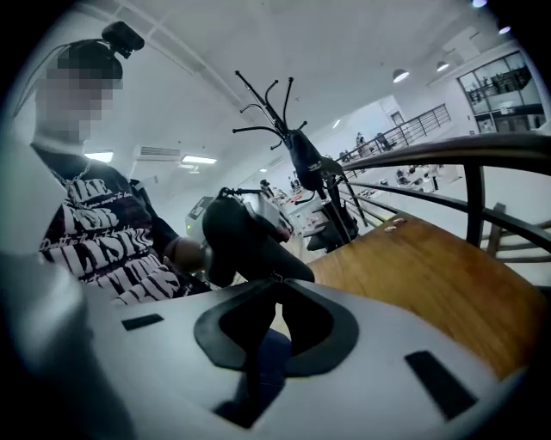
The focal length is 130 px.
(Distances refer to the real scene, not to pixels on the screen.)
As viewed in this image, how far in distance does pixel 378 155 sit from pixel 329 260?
65.1 cm

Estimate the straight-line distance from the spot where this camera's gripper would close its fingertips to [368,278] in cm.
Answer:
43.3

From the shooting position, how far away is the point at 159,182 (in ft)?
9.12

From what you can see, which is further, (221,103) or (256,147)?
(256,147)

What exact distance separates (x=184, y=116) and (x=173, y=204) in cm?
254.9

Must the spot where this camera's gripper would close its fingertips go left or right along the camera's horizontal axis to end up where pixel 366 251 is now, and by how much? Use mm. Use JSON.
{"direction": "right", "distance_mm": 372}

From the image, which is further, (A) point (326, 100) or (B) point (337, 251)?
(A) point (326, 100)

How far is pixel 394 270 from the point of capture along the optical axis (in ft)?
1.03

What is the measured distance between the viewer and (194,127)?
7.727 feet

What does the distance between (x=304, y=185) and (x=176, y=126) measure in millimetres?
3156

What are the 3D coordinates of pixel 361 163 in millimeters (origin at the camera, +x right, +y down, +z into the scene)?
(600, -375, 823)

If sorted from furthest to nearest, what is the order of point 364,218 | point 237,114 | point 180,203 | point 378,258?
point 180,203
point 237,114
point 364,218
point 378,258

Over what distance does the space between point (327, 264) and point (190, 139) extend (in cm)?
382.9

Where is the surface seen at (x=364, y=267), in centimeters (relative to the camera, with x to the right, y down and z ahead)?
(31.7, 19.7, 41.1)

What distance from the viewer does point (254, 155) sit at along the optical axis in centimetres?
451.9

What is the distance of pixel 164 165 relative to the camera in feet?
6.46

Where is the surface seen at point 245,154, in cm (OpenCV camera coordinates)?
(-123.5, -223.9, 445.6)

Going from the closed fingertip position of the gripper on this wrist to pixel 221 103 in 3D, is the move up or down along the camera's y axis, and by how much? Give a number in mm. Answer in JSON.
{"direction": "up", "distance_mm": 2515}

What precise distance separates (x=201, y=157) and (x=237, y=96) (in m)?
1.67

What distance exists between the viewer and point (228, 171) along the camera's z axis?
15.648 ft

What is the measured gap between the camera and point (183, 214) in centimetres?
352.3

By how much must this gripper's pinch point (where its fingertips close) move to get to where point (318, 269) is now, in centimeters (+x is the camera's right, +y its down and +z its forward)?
(19.2, 20.3, 45.8)

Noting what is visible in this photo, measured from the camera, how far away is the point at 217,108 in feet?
7.58

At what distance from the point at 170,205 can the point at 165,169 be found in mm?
1571

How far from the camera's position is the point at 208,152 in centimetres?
361.9

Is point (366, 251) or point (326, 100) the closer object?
point (366, 251)

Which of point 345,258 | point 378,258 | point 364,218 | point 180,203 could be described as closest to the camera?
point 378,258
